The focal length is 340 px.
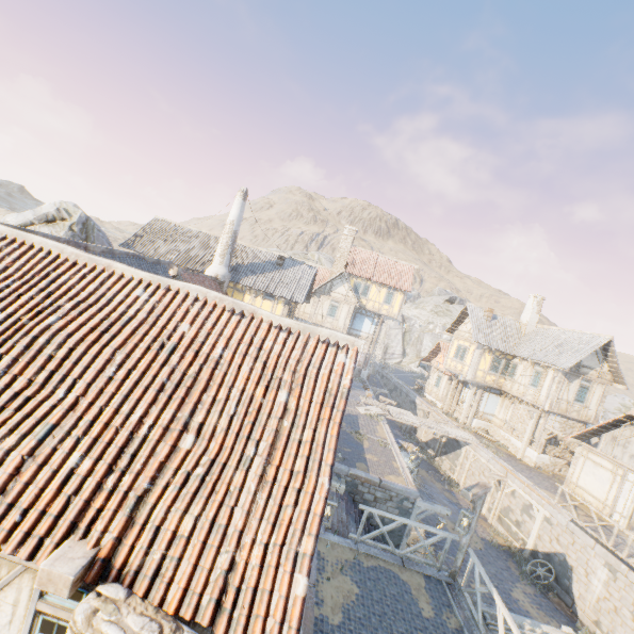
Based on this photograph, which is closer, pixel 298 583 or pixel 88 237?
pixel 298 583

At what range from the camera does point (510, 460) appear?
23429 mm

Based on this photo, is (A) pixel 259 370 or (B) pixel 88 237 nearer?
(A) pixel 259 370

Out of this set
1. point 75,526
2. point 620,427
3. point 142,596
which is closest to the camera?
point 142,596

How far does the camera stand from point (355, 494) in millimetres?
14657

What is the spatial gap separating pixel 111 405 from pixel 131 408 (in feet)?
1.00

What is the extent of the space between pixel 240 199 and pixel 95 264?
17965 mm

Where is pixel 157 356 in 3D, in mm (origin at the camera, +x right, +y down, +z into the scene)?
(-2583, 637, 5485)

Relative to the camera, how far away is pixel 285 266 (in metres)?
26.0

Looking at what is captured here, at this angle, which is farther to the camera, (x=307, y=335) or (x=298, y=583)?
(x=307, y=335)

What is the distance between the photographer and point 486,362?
90.5ft

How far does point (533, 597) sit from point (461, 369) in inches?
614

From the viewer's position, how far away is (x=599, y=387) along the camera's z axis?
2380 cm

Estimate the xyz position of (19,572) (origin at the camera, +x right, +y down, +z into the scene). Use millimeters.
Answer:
(-3248, 2793, 3711)

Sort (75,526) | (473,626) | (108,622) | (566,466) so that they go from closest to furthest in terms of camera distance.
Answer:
(108,622)
(75,526)
(473,626)
(566,466)

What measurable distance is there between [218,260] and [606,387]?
28.1 meters

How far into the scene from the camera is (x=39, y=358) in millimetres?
5111

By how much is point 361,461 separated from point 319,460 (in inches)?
477

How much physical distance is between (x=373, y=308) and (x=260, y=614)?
105ft

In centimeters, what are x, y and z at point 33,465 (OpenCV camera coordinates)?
(-352, 184, 421)

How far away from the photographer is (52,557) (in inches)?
140

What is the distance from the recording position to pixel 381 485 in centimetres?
1453

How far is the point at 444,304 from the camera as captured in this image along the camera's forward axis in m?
72.9
